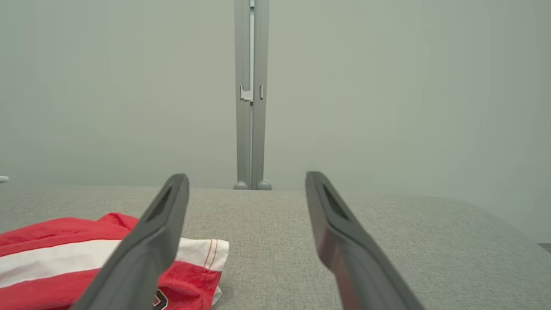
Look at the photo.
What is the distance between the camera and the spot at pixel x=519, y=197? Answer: Relative to the camera, the spot at pixel x=519, y=197 sits at a depth of 85.8 centimeters.
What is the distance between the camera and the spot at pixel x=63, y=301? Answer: Relative to the camera, the spot at pixel x=63, y=301 sits at a depth of 20.0 centimeters.
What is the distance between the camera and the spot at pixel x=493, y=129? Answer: Relative to the camera, the spot at pixel x=493, y=129 sits at a depth of 79.2 centimeters.
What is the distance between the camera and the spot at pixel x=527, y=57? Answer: Relative to the camera, the spot at pixel x=527, y=57 sits at a depth of 73.3 centimeters.
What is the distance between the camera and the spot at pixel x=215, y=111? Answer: Relative to the camera, the spot at pixel x=215, y=111 sits at a depth of 75.4 centimeters.
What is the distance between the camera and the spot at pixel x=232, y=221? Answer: Relative to the camera, the spot at pixel x=232, y=221 sits at a depth of 40.6 centimeters.
